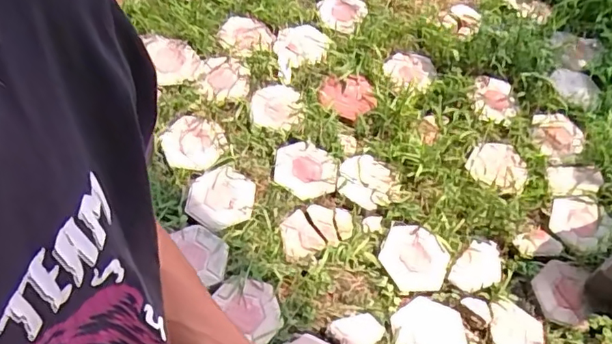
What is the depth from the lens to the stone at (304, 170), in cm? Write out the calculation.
Edge pixels: (273, 170), (337, 170)
True size across the view ≈ 20.2 cm
Size in the image = 337 - 273 = 64 px
Focal length ≈ 540 px
Depth = focal length × true size / size in the image = 540 × 20.2 / 64 = 170.4 cm
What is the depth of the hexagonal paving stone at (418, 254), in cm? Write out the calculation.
Edge pixels: (377, 258), (450, 258)
True size across the view ≈ 21.3 cm
Size in the image = 450 - 377 = 73 px
Depth = focal length × true size / size in the image = 540 × 21.3 / 73 = 157.6 cm
